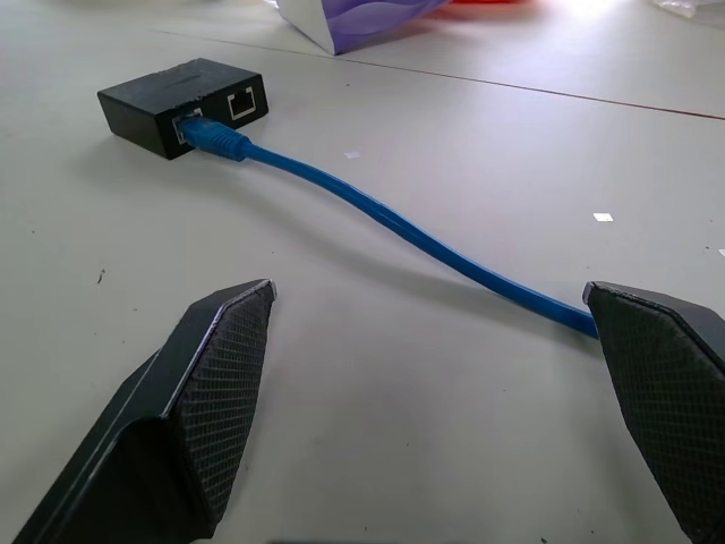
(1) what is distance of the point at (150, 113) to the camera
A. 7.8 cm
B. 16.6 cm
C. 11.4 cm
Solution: B. 16.6 cm
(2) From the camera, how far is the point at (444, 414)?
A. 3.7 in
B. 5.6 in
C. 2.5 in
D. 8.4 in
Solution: A. 3.7 in
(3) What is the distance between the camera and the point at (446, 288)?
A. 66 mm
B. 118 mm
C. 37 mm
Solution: B. 118 mm
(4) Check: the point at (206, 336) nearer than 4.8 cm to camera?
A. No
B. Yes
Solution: A. No
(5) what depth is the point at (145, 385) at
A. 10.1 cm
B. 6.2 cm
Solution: B. 6.2 cm
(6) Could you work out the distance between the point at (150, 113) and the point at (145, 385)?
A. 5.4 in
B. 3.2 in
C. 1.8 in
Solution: A. 5.4 in
